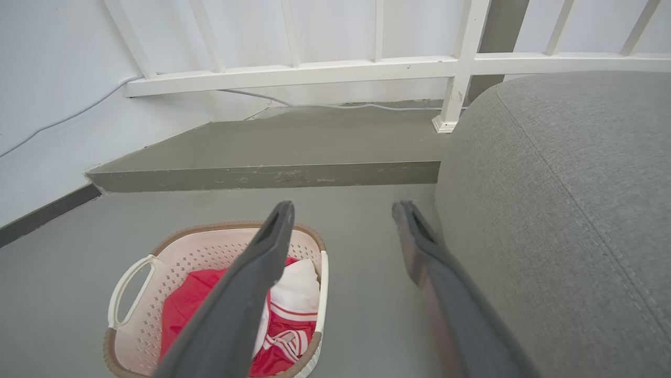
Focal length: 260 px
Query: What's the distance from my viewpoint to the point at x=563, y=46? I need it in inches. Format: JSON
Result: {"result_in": 23.6}
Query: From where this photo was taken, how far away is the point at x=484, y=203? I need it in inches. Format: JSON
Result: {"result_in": 11.1}
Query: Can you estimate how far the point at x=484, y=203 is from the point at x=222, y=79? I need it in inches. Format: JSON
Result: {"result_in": 24.9}
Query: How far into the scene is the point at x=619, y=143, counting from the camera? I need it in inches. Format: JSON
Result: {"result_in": 8.0}
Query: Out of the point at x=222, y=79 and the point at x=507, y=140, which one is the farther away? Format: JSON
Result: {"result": "point at x=222, y=79"}
